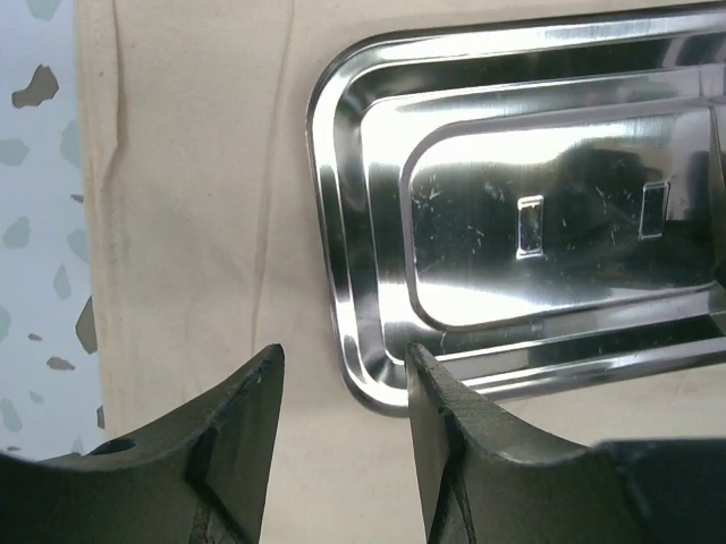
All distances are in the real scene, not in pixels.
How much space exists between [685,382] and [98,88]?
1.007 ft

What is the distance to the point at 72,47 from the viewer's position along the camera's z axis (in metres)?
0.16

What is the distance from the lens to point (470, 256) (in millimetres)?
199

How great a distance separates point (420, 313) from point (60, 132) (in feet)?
0.54

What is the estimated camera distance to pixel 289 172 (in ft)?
0.59

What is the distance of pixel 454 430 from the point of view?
0.08 meters

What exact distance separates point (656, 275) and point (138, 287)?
9.39 inches

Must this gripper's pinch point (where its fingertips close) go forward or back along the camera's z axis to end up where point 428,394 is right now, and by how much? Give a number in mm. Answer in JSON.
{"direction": "back", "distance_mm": 48}

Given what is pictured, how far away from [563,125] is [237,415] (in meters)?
0.17

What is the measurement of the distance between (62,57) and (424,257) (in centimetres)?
15.9

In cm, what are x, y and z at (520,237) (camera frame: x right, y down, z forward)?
(6.7, -1.7, 19.9)

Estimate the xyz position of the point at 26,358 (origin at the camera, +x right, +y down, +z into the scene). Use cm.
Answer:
(-15.2, 3.7, 19.3)

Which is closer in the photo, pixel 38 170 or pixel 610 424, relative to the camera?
pixel 38 170

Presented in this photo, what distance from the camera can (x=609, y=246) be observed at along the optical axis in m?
0.20

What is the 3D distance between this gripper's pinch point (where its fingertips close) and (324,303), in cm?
5.3

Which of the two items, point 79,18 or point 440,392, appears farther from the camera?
point 79,18

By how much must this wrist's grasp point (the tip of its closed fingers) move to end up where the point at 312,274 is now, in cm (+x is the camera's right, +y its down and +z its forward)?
(-1.7, -2.5, 4.5)

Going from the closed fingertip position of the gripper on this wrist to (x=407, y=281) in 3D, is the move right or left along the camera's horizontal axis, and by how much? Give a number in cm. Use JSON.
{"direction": "right", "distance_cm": 2.5}

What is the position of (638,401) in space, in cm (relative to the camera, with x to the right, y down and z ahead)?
(14.4, 6.8, 23.6)

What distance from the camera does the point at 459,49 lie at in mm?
171

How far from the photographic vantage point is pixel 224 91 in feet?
0.55

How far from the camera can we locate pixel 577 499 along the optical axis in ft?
0.13

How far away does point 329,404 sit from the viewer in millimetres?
215

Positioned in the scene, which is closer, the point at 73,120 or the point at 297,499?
the point at 73,120

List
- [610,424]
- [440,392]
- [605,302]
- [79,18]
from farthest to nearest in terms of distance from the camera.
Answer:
[610,424], [605,302], [79,18], [440,392]

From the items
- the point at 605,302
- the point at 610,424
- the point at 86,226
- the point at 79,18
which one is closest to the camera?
the point at 79,18

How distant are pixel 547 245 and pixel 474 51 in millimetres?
89
